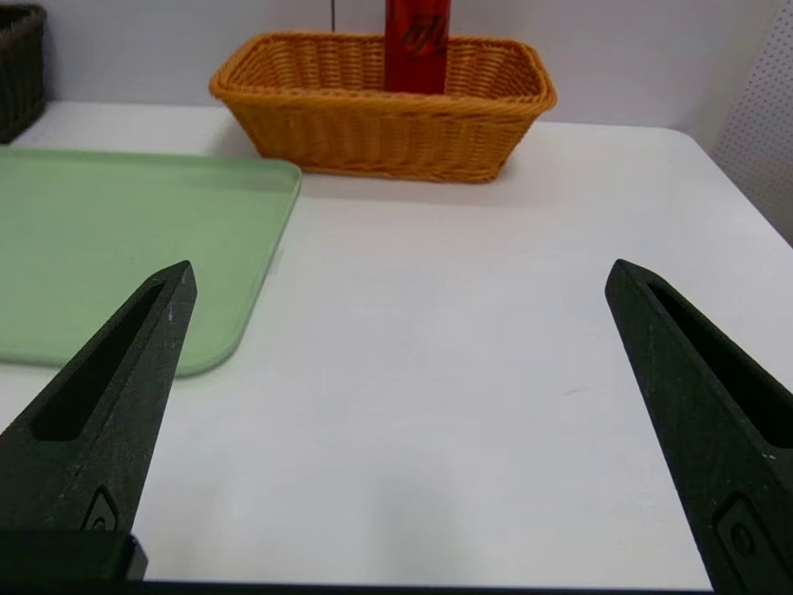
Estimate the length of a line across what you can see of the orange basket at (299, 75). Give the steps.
Actual size: about 25.9 cm
Edge pixels: (225, 102), (543, 112)
Size in pixels = sqrt((543 - 225)^2 + (112 - 102)^2) = 318 px
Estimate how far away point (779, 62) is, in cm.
113.7
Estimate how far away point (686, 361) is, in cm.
9.3
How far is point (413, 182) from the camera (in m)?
0.50
